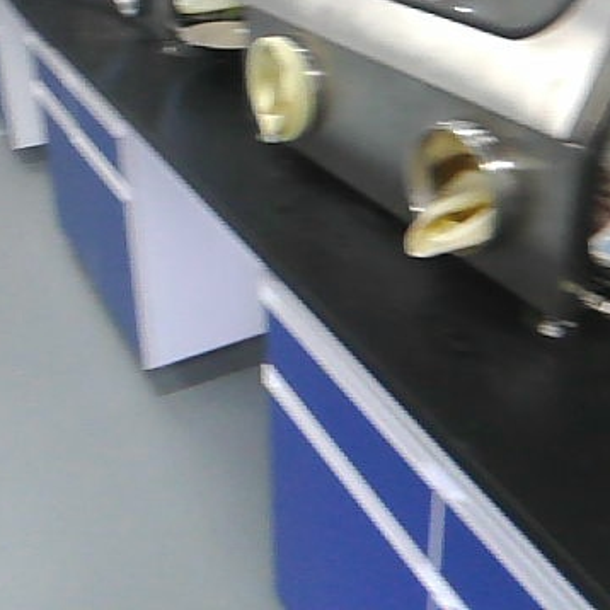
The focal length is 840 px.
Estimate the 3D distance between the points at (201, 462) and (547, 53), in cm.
133.1
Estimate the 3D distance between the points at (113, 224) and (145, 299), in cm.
19.9
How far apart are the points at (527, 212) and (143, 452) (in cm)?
128.1
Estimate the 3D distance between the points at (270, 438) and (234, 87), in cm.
53.5
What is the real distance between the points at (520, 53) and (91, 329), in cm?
165.6
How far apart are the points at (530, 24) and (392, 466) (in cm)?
48.0
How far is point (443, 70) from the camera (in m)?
0.897
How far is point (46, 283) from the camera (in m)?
2.426
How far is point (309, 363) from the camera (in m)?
1.038
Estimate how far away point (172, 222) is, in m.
1.839
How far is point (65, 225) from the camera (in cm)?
215.0
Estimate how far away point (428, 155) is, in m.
1.203
